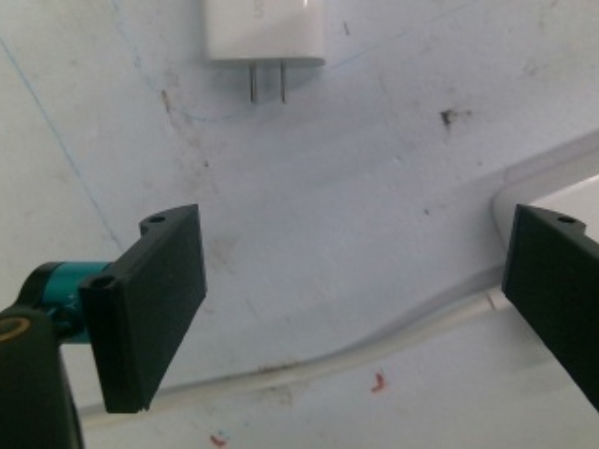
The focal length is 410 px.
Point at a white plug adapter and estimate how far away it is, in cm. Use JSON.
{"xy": [266, 28], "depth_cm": 14.9}
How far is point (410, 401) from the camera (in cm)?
21.2
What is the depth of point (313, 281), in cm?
20.0
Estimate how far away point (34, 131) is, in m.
0.19
